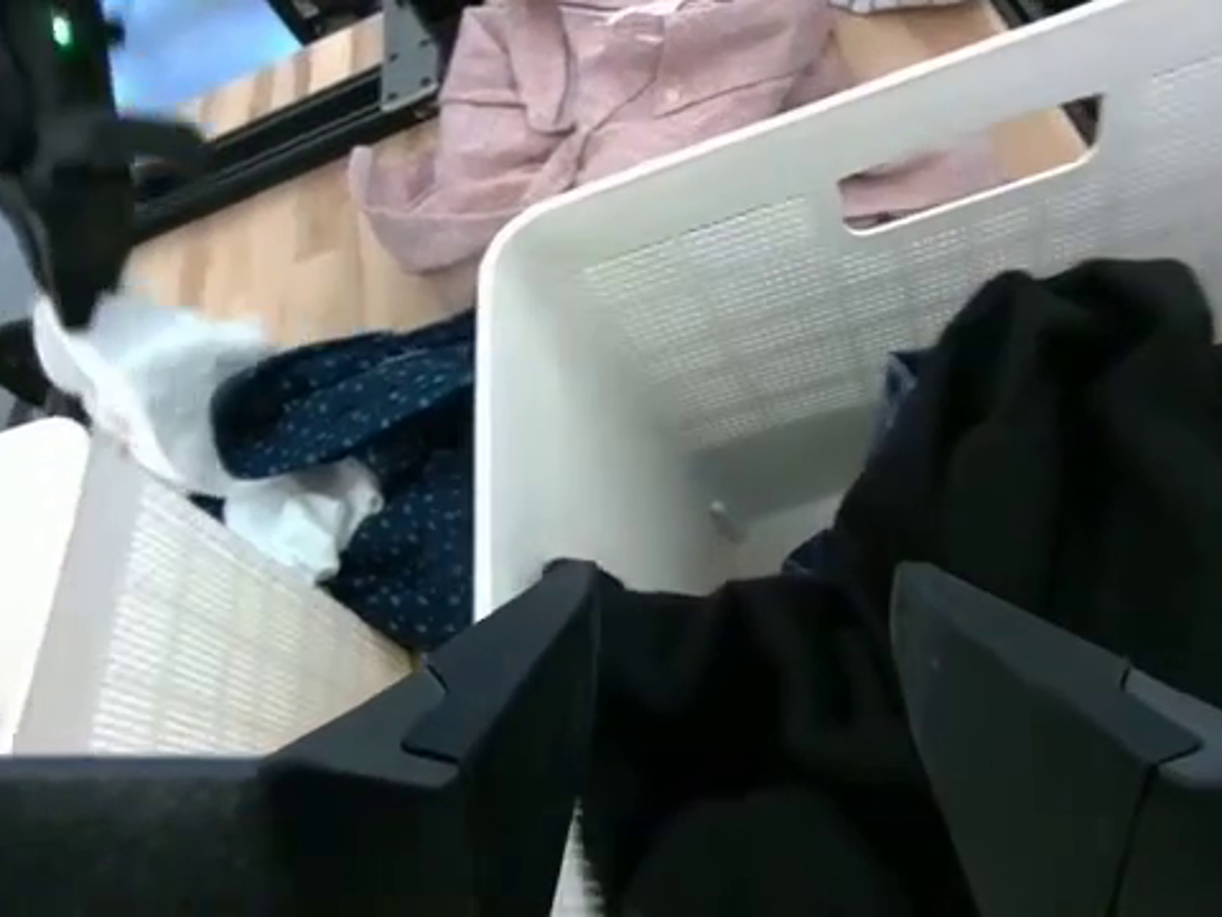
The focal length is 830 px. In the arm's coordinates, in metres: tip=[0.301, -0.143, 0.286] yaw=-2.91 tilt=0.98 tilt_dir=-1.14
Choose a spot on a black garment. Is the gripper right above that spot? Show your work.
Black garment: at (1187, 492)
Where the gripper would land: (847, 787)
Gap right in the picture ≈ 0.081 m
Gap up in the picture ≈ 0.048 m
Picture right, in the arm's axes = (cos(yaw), sin(yaw)) = (cos(-2.91), sin(-2.91)) = (-0.973, -0.230)
Picture up, in the arm's axes = (-sin(yaw), cos(yaw)) = (0.230, -0.973)
Move = gap right × picture right + gap up × picture up = 0.081 × (-0.973, -0.230) + 0.048 × (0.230, -0.973) = (-0.068, -0.065) m
Goal = tip + move = (0.301, -0.143) + (-0.068, -0.065) = (0.233, -0.208) m
Length of the move = √((-0.068)² + (-0.065)²) = 0.094 m
Lined up (within 0.02 m)? 0.094 ≥ 0.02, so no
